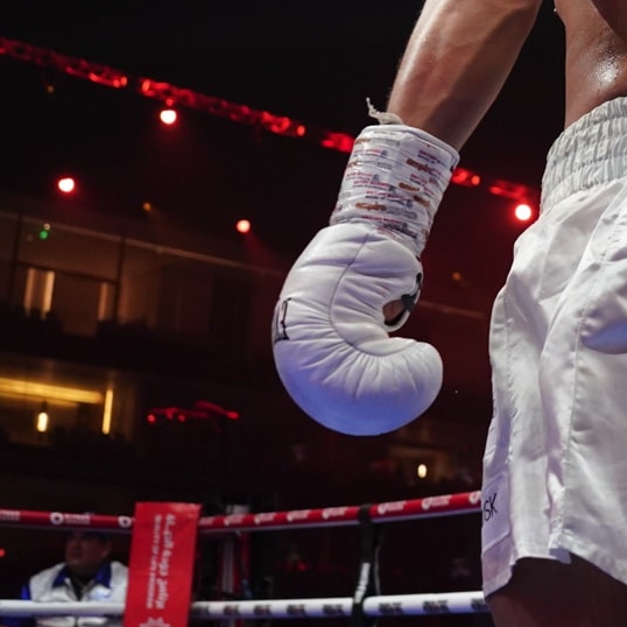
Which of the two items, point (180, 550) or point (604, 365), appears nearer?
point (604, 365)

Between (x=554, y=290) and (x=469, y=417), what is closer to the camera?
(x=554, y=290)

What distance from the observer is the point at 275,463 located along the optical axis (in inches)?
609

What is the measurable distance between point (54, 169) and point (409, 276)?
14356 mm

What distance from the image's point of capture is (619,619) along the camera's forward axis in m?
1.05

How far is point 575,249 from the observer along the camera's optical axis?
3.81ft

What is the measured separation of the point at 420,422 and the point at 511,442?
14.6m

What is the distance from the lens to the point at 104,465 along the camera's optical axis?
49.0 ft

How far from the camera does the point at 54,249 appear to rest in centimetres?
1581

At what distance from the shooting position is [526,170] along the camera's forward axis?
10.1 metres

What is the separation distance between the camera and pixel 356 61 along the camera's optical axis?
8.67 metres

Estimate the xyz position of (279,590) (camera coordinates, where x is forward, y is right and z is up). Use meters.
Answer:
(12.55, -0.32, -2.62)

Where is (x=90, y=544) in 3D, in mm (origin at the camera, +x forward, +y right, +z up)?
(5185, -867, -900)

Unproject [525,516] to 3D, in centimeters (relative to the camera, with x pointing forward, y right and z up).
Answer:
(108, 17, -17)

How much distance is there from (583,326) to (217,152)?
581 inches

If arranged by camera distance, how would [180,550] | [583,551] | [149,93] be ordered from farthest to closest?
[149,93] → [180,550] → [583,551]

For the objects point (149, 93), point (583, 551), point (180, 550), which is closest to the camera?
point (583, 551)

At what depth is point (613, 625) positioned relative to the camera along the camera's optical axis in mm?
1053

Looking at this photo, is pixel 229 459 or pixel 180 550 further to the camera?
pixel 229 459

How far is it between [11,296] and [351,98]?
6763 mm

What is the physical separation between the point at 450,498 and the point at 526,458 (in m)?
1.73

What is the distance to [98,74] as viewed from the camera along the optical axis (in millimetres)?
13299

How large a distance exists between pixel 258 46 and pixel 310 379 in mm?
8073
